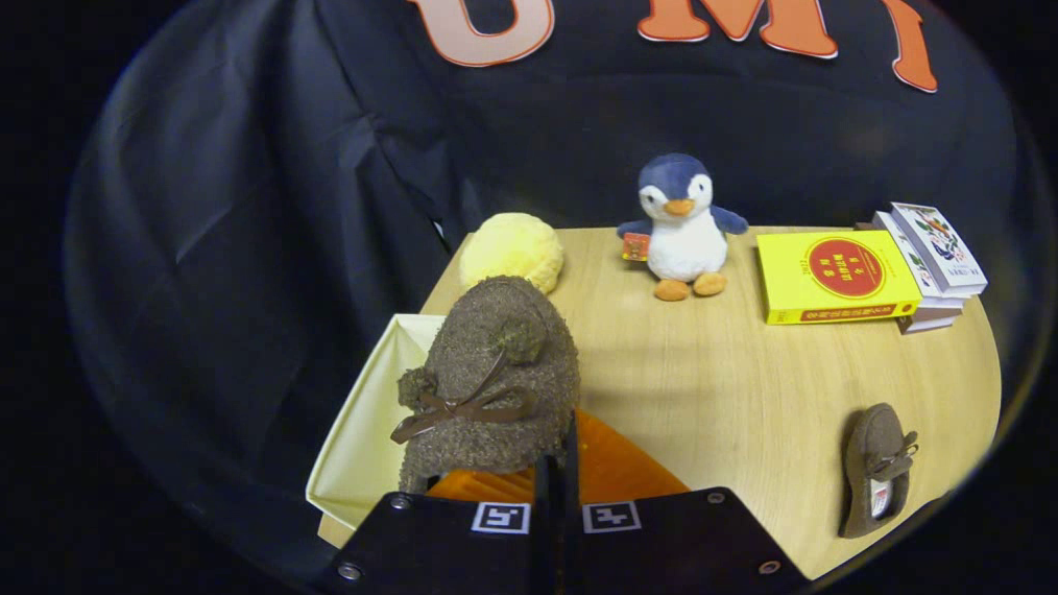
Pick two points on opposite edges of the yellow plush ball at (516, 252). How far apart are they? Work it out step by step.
Physical size ≈ 15.5 cm
Endpoints: (461, 250), (565, 254)
Size in pixels = sqrt((565 - 461)^2 + (254 - 250)^2) = 104 px
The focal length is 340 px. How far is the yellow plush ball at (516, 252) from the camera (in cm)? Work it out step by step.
Distance = focal length * physical size / size in pixels = 340 * 15.5 / 104 = 50.7 cm
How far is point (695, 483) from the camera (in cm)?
27.8
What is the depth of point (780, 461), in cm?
26.3
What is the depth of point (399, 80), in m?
0.63
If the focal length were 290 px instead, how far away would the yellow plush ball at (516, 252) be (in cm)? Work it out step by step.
Distance = focal length * physical size / size in pixels = 290 * 15.5 / 104 = 43.2 cm
